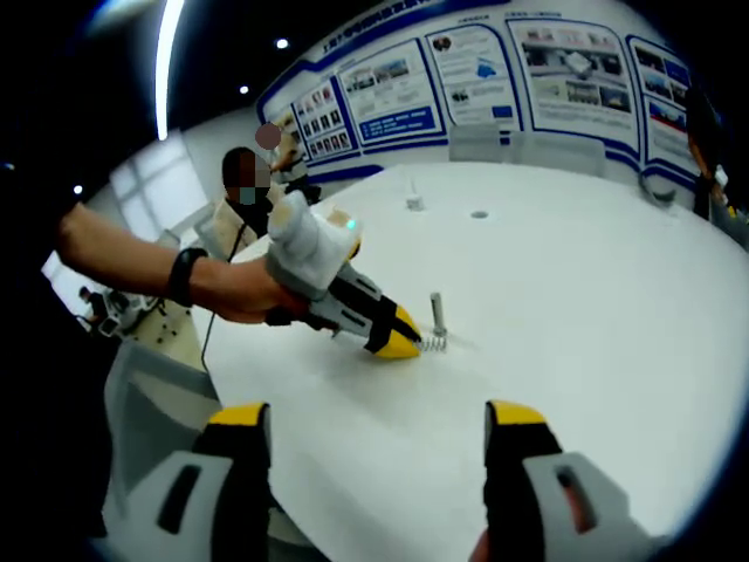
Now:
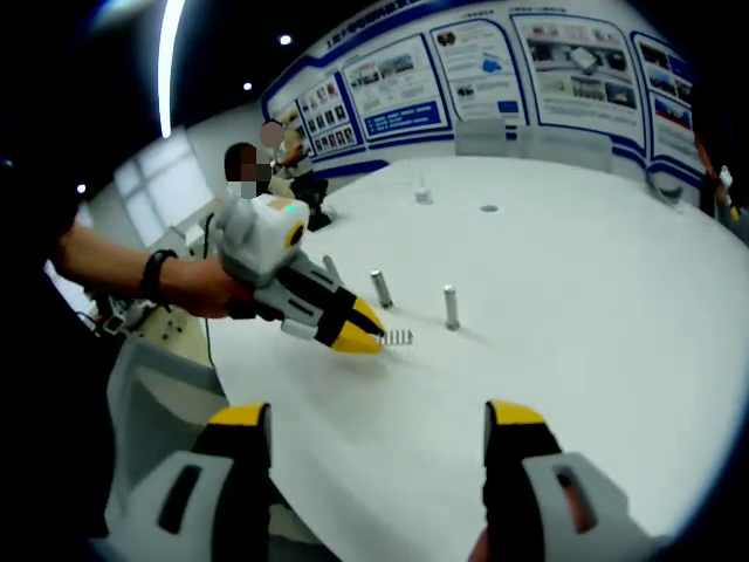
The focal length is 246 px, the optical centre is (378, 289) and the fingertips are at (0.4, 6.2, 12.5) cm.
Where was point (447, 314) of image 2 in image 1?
[434, 321]
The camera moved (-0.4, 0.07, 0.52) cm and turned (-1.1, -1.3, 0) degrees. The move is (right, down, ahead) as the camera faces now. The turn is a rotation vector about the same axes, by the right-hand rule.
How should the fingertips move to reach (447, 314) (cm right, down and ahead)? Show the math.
Match in image 1: (434, 321)
Lens distortion: small
Without the rotation = (434, 321) rotated by (1.1, 1.3, 0) degrees = (440, 316)
Disparity in x = 440 - 447 = -7 px, too small to triangulate
Depth: about 26.5 cm
Right of the camera: about 7.7 cm
Down from the camera: about 2.7 cm
Offset = (right, down, depth) - fingertips = (7.7, 2.7, 26.5) - (0.4, 6.2, 12.5) = (7.3, -3.5, 14.0) cm
If I closed now, would that point be between the fingertips? no
